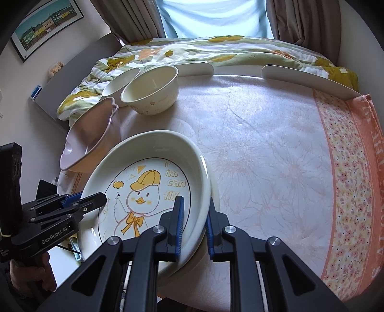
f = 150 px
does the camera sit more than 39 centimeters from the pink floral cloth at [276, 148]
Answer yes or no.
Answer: No.
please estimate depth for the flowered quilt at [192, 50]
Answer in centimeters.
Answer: I'd estimate 75.3 centimeters.
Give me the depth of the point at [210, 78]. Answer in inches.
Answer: Maybe 10.7 inches.
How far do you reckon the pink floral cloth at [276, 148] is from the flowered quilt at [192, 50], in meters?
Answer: roughly 0.931 meters
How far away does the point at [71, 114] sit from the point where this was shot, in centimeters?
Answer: Approximately 57.8 centimeters.
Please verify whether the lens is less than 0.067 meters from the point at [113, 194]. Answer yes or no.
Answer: No.
